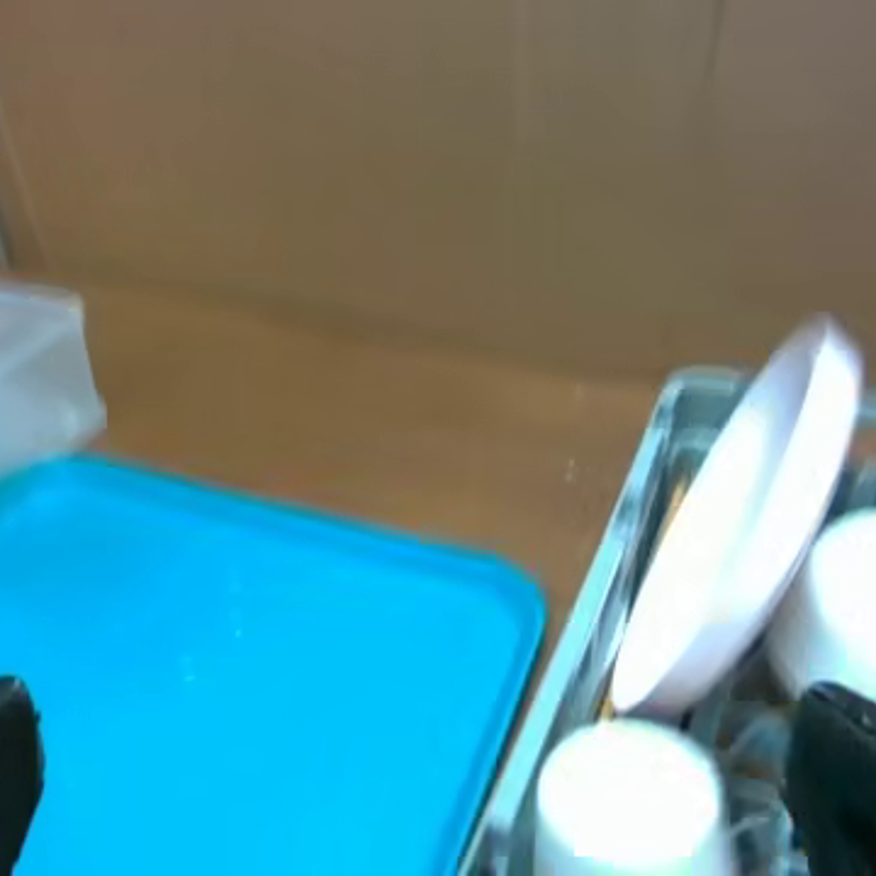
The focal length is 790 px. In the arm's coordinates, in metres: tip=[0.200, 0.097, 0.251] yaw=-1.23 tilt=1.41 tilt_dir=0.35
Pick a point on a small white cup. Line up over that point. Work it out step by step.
Small white cup: pixel (631, 811)
Spot straight below the gripper: below the image
Error right in the image ≈ 0.061 m
Error up in the image ≈ 0.079 m
Image right, in the arm's axes = (cos(yaw), sin(yaw)) = (cos(-1.23), sin(-1.23)) = (0.334, -0.942)
Image up, in the arm's axes = (-sin(yaw), cos(yaw)) = (0.942, 0.334)
Move = error right × image right + error up × image up = 0.061 × (0.334, -0.942) + 0.079 × (0.942, 0.334) = (0.095, -0.031) m
Goal = tip + move = (0.200, 0.097) + (0.095, -0.031) = (0.295, 0.066) m
Distance to move = √(0.095² + (-0.031)²) = 0.100 m
Already lined up (within 0.02 m)? 0.100 ≥ 0.02, so no
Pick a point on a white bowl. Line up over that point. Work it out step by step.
White bowl: pixel (804, 436)
Spot straight below the gripper: below the image
Error right in the image ≈ 0.128 m
Error up in the image ≈ 0.161 m
Image right, in the arm's axes = (cos(yaw), sin(yaw)) = (cos(-1.23), sin(-1.23)) = (0.334, -0.942)
Image up, in the arm's axes = (-sin(yaw), cos(yaw)) = (0.942, 0.334)
Move = error right × image right + error up × image up = 0.128 × (0.334, -0.942) + 0.161 × (0.942, 0.334) = (0.194, -0.067) m
Goal = tip + move = (0.200, 0.097) + (0.194, -0.067) = (0.394, 0.030) m
Distance to move = √(0.194² + (-0.067)²) = 0.205 m
Already lined up (within 0.02 m)? 0.205 ≥ 0.02, so no
